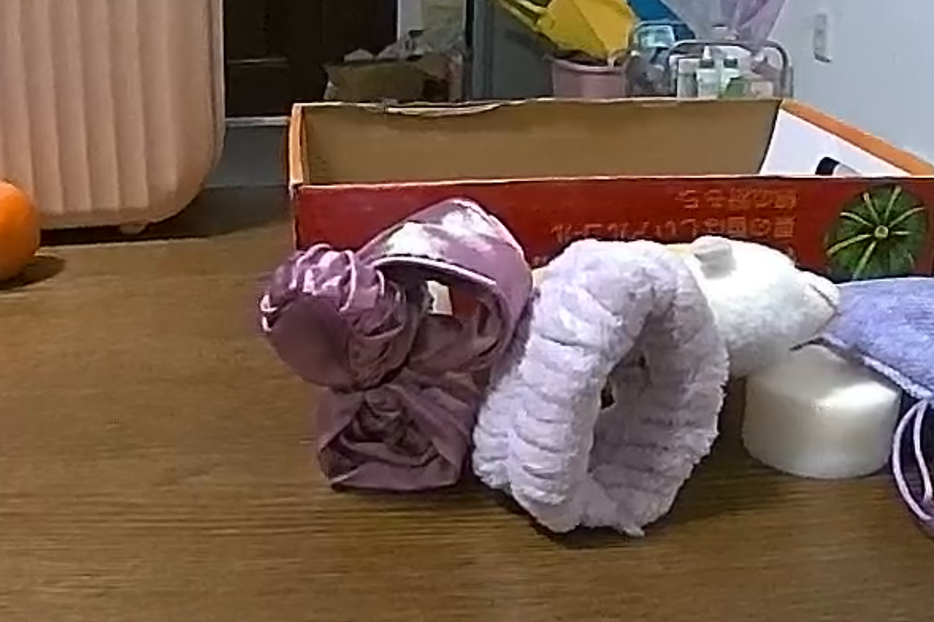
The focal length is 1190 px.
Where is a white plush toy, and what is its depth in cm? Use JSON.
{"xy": [768, 303], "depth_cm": 39.2}
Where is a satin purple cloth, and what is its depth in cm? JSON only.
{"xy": [398, 324], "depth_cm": 37.0}
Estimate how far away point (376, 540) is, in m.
0.37
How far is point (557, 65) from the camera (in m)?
2.97
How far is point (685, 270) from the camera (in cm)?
36.6
